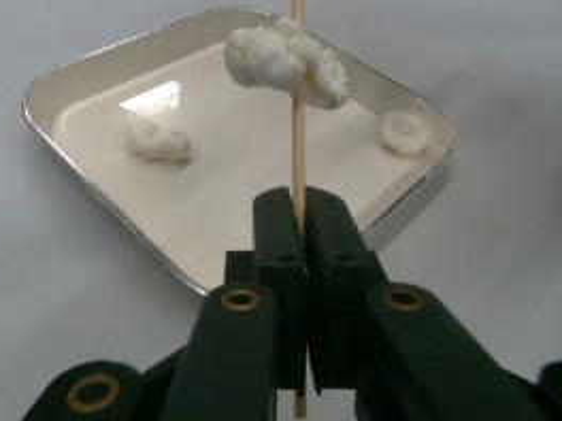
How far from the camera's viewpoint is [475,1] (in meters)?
0.363

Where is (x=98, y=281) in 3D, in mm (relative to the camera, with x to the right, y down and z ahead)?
(-64, 25, 157)

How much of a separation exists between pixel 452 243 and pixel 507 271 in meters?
0.023

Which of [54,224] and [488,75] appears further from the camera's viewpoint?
[488,75]

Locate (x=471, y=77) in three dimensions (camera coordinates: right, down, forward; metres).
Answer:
(0.115, -0.081, 0.286)

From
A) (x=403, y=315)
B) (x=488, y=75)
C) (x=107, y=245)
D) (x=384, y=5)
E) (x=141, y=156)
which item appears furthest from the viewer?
(x=384, y=5)

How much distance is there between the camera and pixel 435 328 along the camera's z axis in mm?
64

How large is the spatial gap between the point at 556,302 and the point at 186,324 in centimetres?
14.1

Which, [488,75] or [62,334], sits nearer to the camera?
[62,334]

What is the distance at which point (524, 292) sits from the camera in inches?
7.32

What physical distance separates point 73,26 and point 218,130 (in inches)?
4.79

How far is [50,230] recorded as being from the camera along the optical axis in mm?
167

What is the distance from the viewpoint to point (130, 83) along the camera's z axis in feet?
0.741

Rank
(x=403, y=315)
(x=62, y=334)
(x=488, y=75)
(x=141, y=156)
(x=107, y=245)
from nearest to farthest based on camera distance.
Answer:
(x=403, y=315) → (x=62, y=334) → (x=107, y=245) → (x=141, y=156) → (x=488, y=75)

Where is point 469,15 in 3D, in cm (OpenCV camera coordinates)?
(13.6, -14.2, 34.2)

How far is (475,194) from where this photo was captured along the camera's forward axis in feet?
0.715

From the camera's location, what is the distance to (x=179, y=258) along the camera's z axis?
0.548 ft

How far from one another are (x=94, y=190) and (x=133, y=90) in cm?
8.3

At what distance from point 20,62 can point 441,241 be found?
22.3cm

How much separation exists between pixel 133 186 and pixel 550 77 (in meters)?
0.267

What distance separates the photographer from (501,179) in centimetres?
22.7

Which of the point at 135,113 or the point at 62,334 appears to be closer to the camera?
the point at 62,334

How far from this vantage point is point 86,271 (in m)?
0.159
